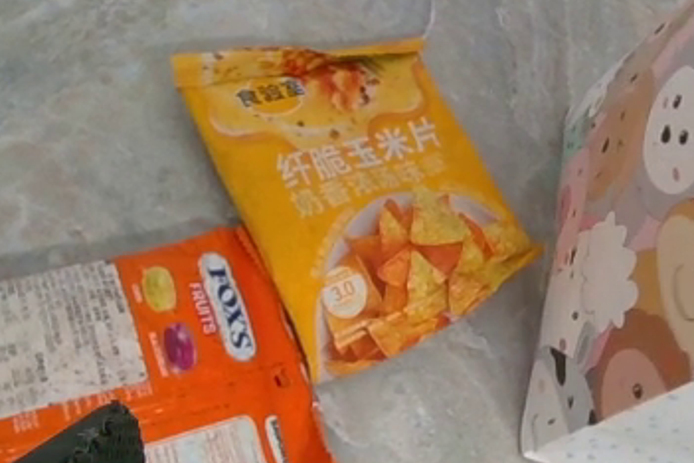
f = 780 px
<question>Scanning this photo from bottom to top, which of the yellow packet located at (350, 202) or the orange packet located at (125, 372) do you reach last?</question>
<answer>the yellow packet</answer>
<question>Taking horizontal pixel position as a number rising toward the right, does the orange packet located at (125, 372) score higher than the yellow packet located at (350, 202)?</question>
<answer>no</answer>
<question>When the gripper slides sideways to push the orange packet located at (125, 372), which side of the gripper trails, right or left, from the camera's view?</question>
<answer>right</answer>
